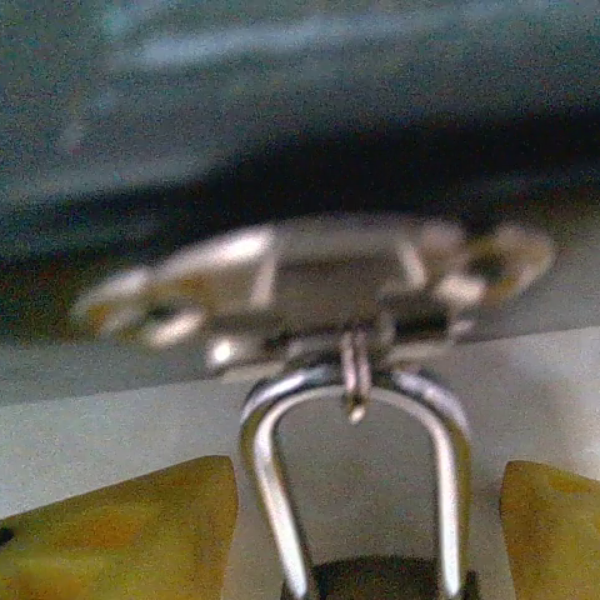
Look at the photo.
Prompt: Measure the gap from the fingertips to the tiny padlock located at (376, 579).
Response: approx. 0.016 meters

